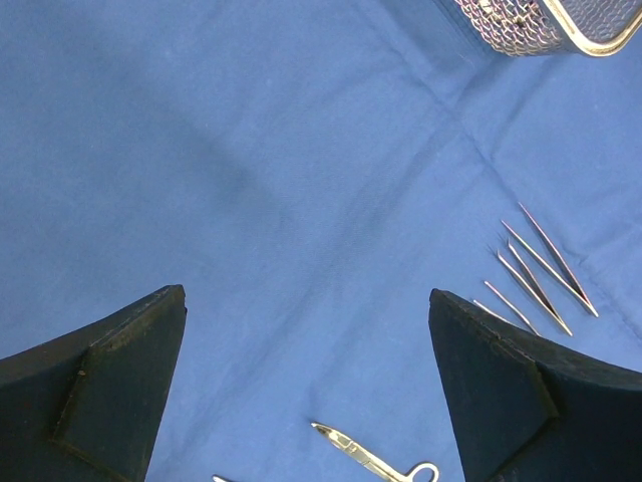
1. From this vantage point, how far off is the tweezers located at x=553, y=271? [millimeters] No need to be exact.
332 mm
2. How much distance separates the camera from the spot at x=117, y=291? [millimeters] No need to be exact.
238 mm
3. Tell which is farther away: the spot at x=102, y=376 or the spot at x=363, y=257.
The spot at x=363, y=257
4. farther from camera: the spot at x=452, y=305 or the spot at x=393, y=162?
The spot at x=393, y=162
5. I want to know how far the spot at x=392, y=39 is from the tweezers located at x=553, y=271. [millimeters] No need to be exact.
211 mm
6. So how far away from us is the spot at x=392, y=39 in this picture? [millimeters] No need to be exact.
252 mm
7. Depth estimate for the spot at x=336, y=290, please. [millimeters] No need to be exact.
281 mm
